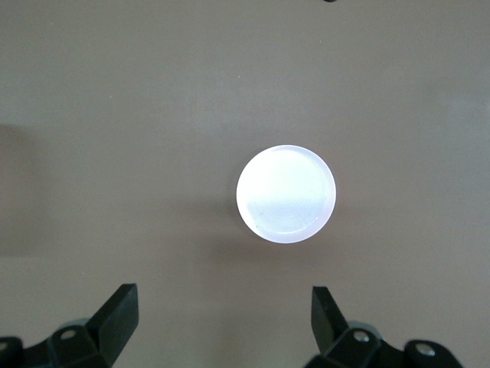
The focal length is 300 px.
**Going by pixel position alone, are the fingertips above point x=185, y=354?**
yes

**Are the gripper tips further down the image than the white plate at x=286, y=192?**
yes

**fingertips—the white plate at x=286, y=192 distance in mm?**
410

